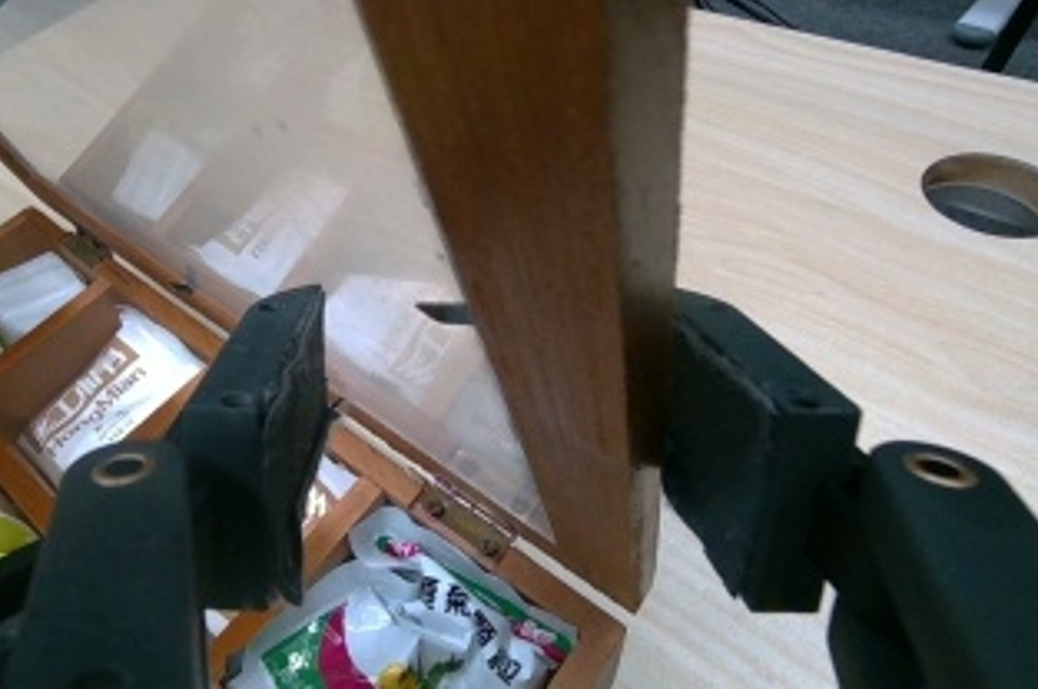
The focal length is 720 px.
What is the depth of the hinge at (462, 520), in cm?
17.5
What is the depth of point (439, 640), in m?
0.16
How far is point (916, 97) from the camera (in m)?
0.33
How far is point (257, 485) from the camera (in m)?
0.07
